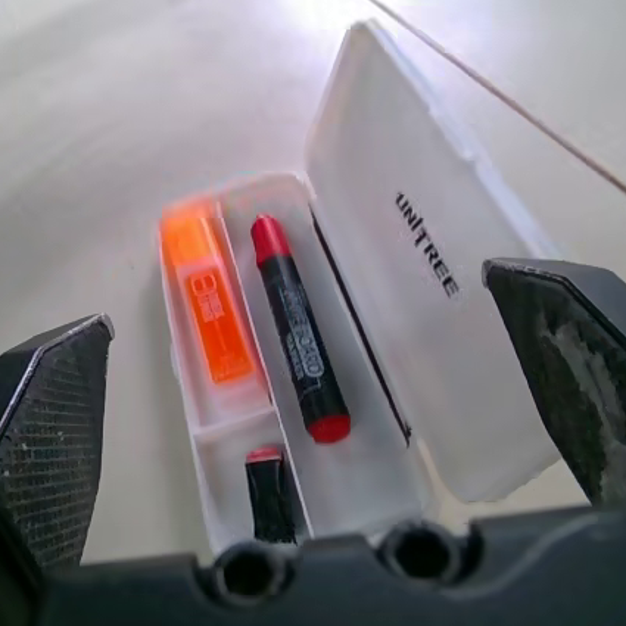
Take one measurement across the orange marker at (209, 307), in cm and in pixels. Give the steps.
True span ≈ 2.2 cm
Opposite edges: (188, 314), (233, 300)
Apparent span = sqrt((233 - 188)^2 + (314 - 300)^2) = 47 px
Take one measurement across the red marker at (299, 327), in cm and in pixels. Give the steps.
True span ≈ 1.7 cm
Opposite edges: (279, 335), (315, 322)
Apparent span = sqrt((315 - 279)^2 + (335 - 322)^2) = 38 px
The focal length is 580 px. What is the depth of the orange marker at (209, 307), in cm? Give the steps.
Distance = focal length * true span / apparent span = 580 * 2.2 / 47 = 27.1 cm
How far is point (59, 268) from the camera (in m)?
0.31
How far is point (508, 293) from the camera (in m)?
0.10
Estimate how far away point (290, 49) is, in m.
0.40
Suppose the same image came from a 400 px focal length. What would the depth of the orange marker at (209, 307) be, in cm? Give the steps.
Distance = focal length * true span / apparent span = 400 * 2.2 / 47 = 18.7 cm
